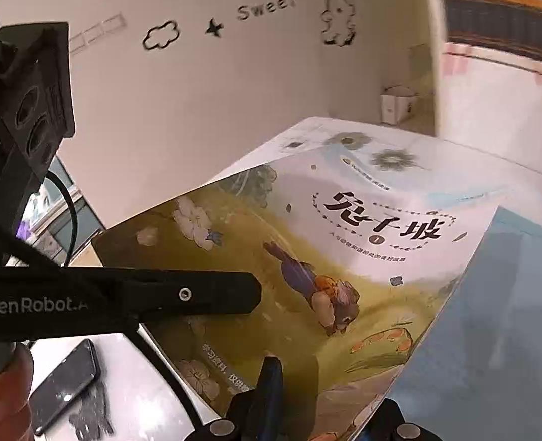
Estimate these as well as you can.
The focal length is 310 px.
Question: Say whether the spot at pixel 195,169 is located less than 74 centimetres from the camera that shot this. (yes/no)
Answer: no

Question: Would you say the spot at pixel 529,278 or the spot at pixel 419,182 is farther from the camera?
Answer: the spot at pixel 419,182

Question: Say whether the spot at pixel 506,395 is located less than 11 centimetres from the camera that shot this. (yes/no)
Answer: no

